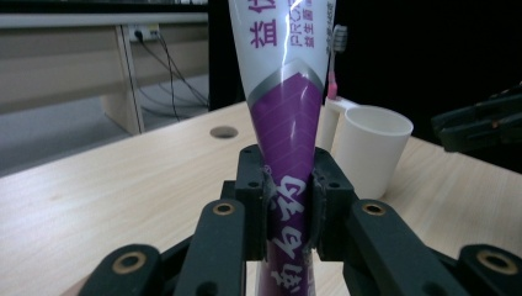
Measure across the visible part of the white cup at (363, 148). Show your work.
True size ≈ 10.4 cm
Endpoints: (323, 130), (397, 163)
Size in the image = √((397 - 323)² + (163 - 130)²) = 81 px
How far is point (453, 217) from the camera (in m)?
0.314
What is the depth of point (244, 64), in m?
0.077
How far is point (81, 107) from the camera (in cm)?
202.5
